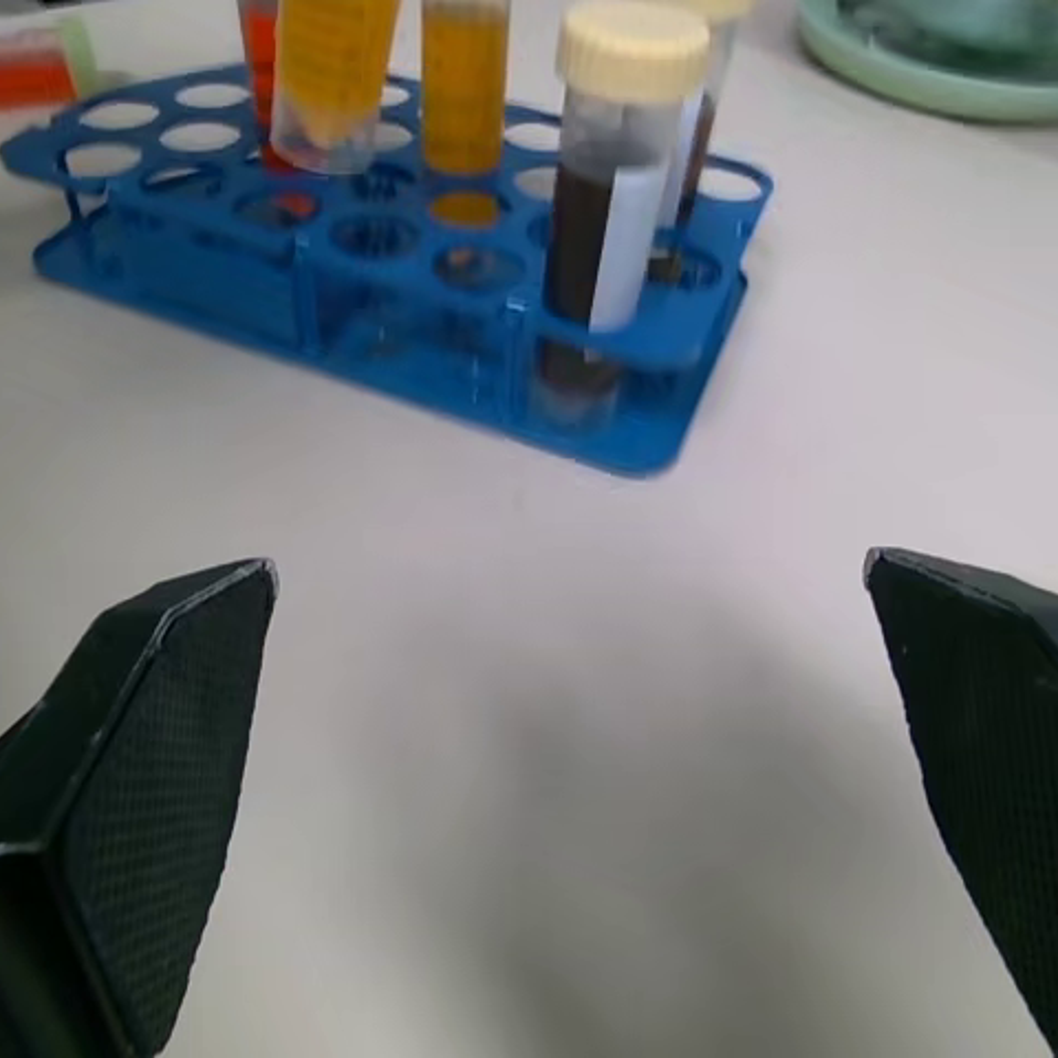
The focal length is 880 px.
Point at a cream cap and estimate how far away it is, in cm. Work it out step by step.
Position in the image: (624, 49)
Edges: (558, 51), (708, 51)
Apparent span = 708 - 558 = 150 px
Physical span ≈ 3.4 cm
Depth = focal length · physical span / apparent span = 880 · 3.4 / 150 = 19.9 cm
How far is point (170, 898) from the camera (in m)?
0.070
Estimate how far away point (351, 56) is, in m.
0.221
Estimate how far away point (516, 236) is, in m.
0.273
